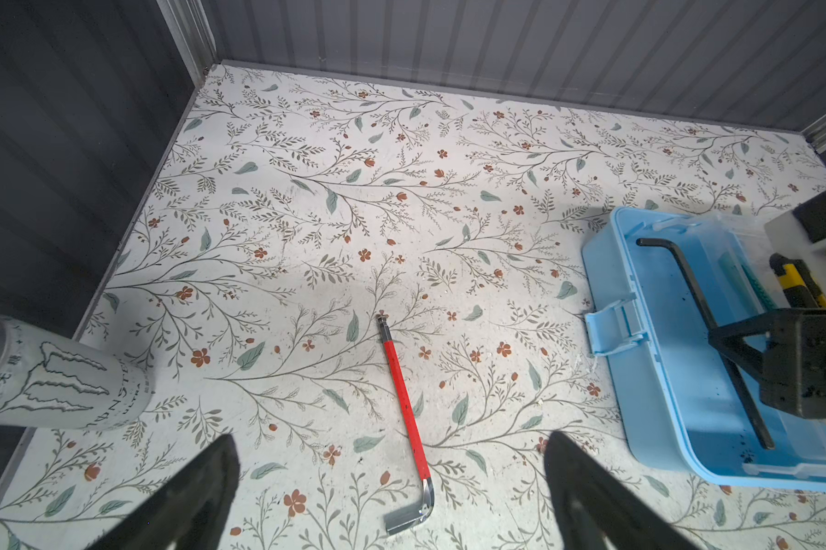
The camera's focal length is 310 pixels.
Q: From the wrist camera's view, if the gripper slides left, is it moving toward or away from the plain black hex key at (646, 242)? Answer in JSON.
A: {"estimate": "away from"}
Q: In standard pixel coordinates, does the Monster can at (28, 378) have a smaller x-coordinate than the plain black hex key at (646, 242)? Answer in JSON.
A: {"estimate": "yes"}
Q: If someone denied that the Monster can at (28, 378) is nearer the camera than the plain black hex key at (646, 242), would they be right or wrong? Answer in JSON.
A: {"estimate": "wrong"}
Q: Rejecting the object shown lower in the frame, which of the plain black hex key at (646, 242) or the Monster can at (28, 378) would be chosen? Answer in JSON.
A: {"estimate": "the plain black hex key"}
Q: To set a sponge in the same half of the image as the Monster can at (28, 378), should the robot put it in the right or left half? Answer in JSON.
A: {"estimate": "left"}
